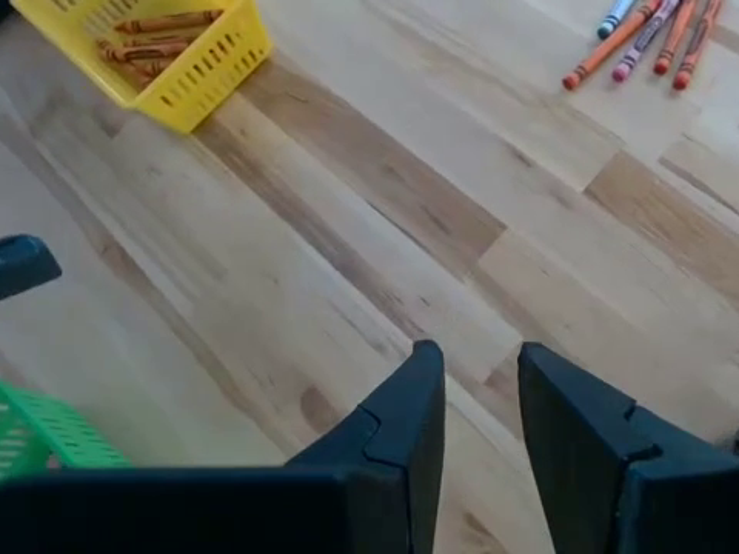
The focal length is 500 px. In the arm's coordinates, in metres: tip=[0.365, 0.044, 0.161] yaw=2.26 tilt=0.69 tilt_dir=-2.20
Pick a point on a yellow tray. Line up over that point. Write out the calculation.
Yellow tray: pixel (179, 99)
Spot straight below the gripper: (525, 403)
Gap right in the image ≈ -0.211 m
Gap up in the image ≈ 0.192 m
Image right, in the arm's axes = (cos(yaw), sin(yaw)) = (cos(2.26), sin(2.26)) = (-0.636, 0.772)
Image up, in the arm's axes = (-sin(yaw), cos(yaw)) = (-0.772, -0.636)
Move = gap right × image right + gap up × image up = -0.211 × (-0.636, 0.772) + 0.192 × (-0.772, -0.636) = (-0.014, -0.285) m
Target = tip + move = (0.365, 0.044) + (-0.014, -0.285) = (0.351, -0.241) m
Distance to move = √((-0.014)² + (-0.285)²) = 0.285 m
Lined up to begin with (within 0.02 m)? 0.285 ≥ 0.02, so no
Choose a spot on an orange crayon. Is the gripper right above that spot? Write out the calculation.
Orange crayon: pixel (675, 33)
Spot straight below the gripper: (525, 403)
Gap right in the image ≈ 0.105 m
Gap up in the image ≈ 0.227 m
Image right, in the arm's axes = (cos(yaw), sin(yaw)) = (cos(2.26), sin(2.26)) = (-0.636, 0.772)
Image up, in the arm's axes = (-sin(yaw), cos(yaw)) = (-0.772, -0.636)
Move = gap right × image right + gap up × image up = 0.105 × (-0.636, 0.772) + 0.227 × (-0.772, -0.636) = (-0.242, -0.063) m
Target = tip + move = (0.365, 0.044) + (-0.242, -0.063) = (0.123, -0.019) m
Distance to move = √((-0.242)² + (-0.063)²) = 0.250 m
Lined up (within 0.02 m)? 0.250 ≥ 0.02, so no
